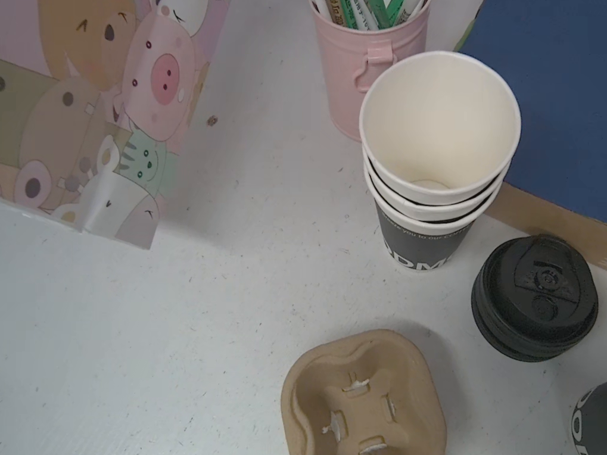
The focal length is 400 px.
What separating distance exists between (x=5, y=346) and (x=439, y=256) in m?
0.37

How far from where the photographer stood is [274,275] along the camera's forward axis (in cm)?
35.0

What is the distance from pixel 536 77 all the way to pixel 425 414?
0.27 meters

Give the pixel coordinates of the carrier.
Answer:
[367,446]

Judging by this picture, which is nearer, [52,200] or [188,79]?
[52,200]

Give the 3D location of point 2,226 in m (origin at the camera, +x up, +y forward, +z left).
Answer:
(-0.002, 0.415, 0.286)

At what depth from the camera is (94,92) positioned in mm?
270

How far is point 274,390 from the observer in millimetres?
309

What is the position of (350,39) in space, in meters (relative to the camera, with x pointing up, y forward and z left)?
(0.127, 0.305, -0.037)

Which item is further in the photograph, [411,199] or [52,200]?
[52,200]

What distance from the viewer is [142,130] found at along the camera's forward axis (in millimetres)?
303

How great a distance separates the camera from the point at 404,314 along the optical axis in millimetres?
318

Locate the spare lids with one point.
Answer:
(532,299)

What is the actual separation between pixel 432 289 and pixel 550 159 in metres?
0.13

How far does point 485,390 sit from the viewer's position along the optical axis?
0.28 meters

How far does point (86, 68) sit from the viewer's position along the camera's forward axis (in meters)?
0.26

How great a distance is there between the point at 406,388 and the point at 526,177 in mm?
173

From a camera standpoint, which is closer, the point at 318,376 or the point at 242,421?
the point at 318,376

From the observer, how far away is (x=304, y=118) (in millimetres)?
417
